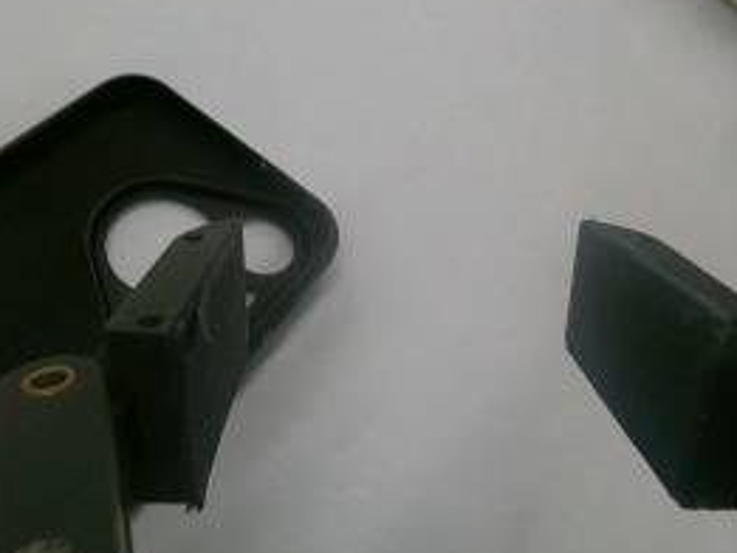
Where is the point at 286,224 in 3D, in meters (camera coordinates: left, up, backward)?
(0.024, 0.015, -0.174)

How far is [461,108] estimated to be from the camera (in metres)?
0.22

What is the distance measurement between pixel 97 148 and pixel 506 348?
12.8cm

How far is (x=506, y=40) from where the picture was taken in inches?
9.70

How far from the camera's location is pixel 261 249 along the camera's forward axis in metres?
0.17

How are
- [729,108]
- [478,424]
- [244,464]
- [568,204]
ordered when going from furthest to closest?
[729,108] > [568,204] > [478,424] > [244,464]

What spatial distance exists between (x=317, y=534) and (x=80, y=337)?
7.1 centimetres

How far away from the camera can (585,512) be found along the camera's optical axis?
6.52 inches

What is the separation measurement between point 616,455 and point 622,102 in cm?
14.8

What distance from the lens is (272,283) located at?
0.16 m

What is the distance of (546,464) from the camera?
168 mm

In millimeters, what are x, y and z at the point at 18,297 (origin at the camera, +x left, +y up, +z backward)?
(82, -5, -140)

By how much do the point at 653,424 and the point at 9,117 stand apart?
0.17m

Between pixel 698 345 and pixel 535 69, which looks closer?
pixel 698 345

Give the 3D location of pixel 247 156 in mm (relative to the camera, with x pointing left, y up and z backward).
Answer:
(35, 35, -175)

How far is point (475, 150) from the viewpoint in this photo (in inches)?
8.36

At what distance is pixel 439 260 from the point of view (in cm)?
18.7

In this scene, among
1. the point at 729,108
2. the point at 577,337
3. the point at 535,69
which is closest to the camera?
the point at 577,337

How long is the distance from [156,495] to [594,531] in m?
0.13

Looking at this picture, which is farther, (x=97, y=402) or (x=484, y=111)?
(x=484, y=111)

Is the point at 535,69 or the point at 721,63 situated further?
the point at 721,63

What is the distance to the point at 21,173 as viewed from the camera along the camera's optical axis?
0.502ft
